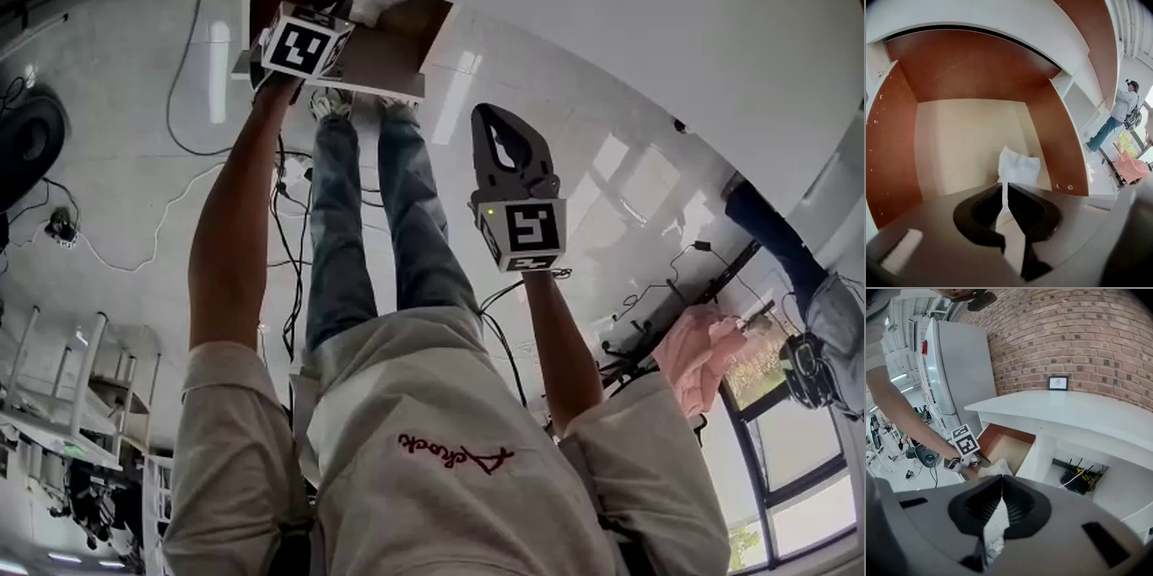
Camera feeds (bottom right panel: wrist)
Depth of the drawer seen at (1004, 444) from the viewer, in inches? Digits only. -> 18.2
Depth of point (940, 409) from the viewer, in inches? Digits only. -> 29.9
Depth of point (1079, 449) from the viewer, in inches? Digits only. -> 25.0
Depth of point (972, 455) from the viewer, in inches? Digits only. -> 10.3
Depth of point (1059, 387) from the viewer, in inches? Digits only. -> 21.6
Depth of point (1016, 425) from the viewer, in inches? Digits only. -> 11.2
